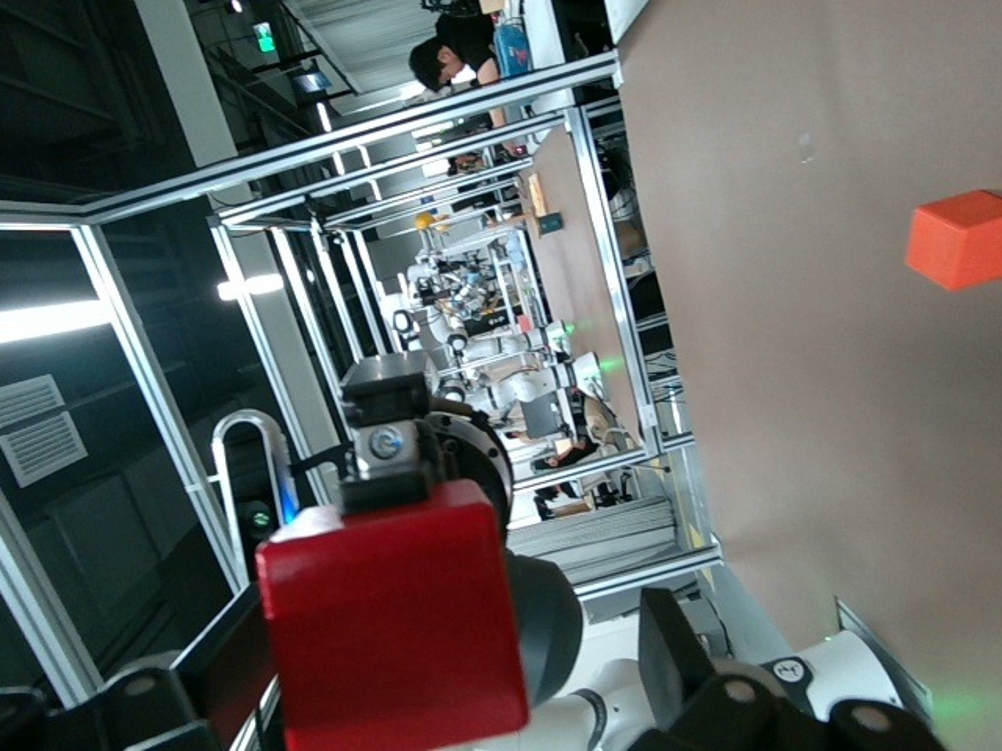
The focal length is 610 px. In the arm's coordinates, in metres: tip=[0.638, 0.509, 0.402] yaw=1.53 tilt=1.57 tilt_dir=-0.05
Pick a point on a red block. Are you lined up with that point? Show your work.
Red block: at (387, 603)
Where the gripper would land, going straight down: right of the image
Gap right in the image: about -0.021 m
Gap up in the image: about 0.038 m
Image right, in the arm's axes = (cos(yaw), sin(yaw)) = (cos(1.53), sin(1.53)) = (0.041, 0.999)
Image up, in the arm's axes = (-sin(yaw), cos(yaw)) = (-0.999, 0.041)
Move = gap right * image right + gap up * image up = -0.021 * (0.041, 0.999) + 0.038 * (-0.999, 0.041) = (-0.039, -0.019) m
Target = tip + move = (0.638, 0.509) + (-0.039, -0.019) = (0.599, 0.490) m
Distance to move = sqrt((-0.039)^2 + (-0.019)^2) = 0.043 m
Lined up (within 0.02 m)? 0.043 >= 0.02, so no
